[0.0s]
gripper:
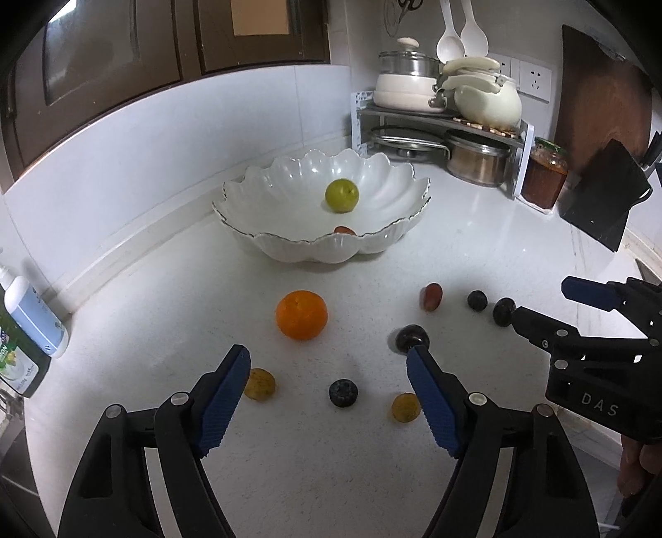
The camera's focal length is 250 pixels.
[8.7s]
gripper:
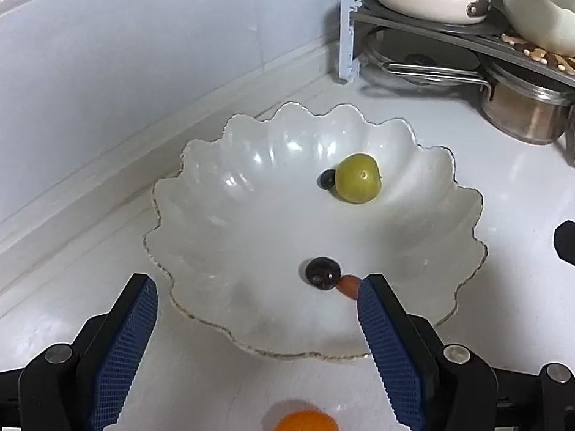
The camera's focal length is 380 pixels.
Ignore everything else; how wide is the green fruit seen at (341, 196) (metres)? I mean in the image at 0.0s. 0.050 m.
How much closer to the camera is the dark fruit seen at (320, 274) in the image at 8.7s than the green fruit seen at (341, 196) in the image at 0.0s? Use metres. 0.057 m.
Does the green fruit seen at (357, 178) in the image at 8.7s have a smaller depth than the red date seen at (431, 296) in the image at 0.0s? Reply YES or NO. NO.
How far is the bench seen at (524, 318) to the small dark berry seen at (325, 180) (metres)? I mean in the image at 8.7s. 0.247 m.
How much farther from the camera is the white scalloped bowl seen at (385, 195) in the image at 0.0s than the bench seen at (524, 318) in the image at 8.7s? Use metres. 0.113 m.
